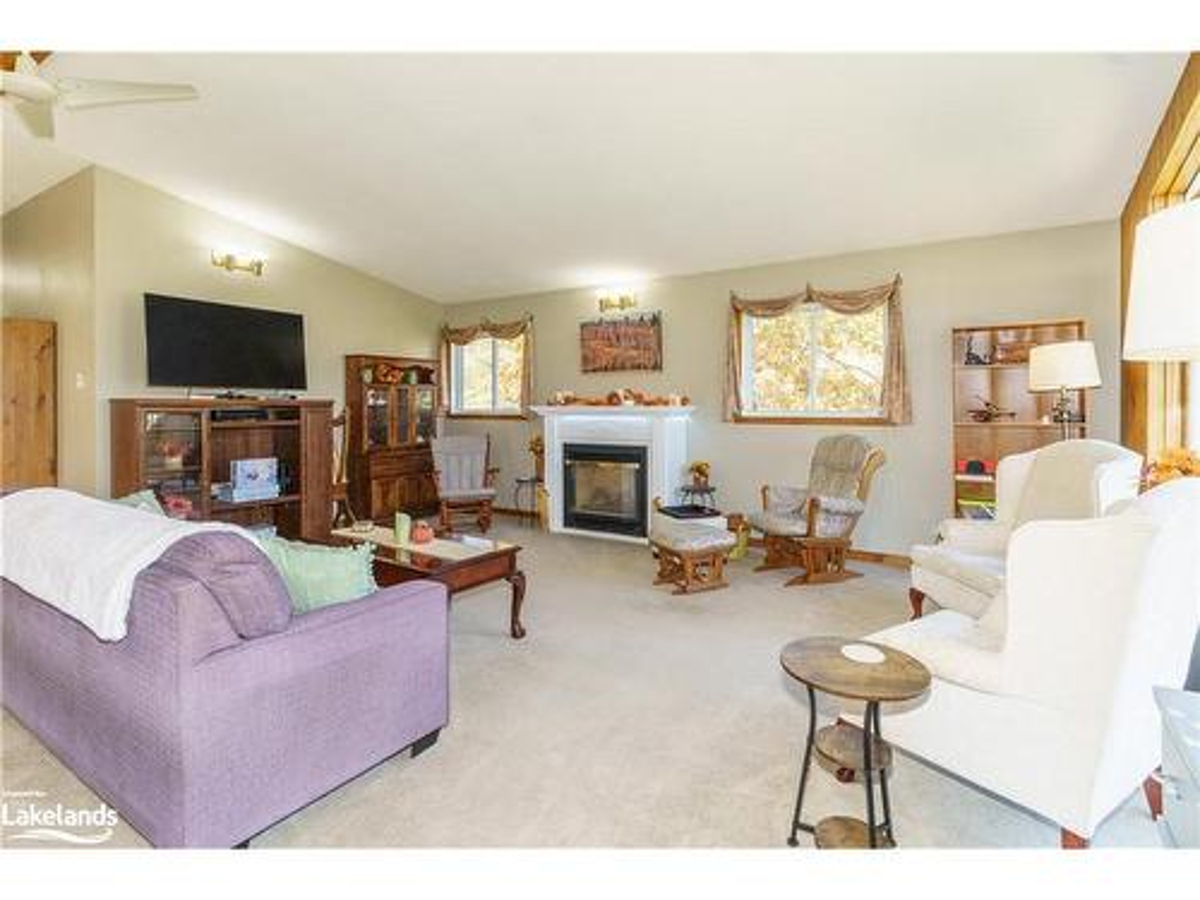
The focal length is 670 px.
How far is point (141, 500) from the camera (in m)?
3.111
